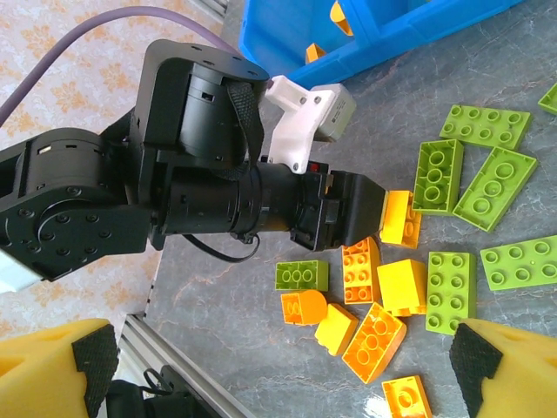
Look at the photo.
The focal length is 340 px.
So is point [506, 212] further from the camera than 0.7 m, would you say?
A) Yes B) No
B)
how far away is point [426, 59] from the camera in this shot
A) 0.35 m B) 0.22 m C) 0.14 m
A)
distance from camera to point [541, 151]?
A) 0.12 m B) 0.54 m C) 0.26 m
C)
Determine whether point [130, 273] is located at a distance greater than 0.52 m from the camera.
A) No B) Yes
B)
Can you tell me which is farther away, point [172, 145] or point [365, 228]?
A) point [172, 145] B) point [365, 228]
B)
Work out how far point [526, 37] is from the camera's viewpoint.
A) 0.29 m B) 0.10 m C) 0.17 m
A)
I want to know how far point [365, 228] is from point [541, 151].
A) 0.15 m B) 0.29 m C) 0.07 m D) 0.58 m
A)
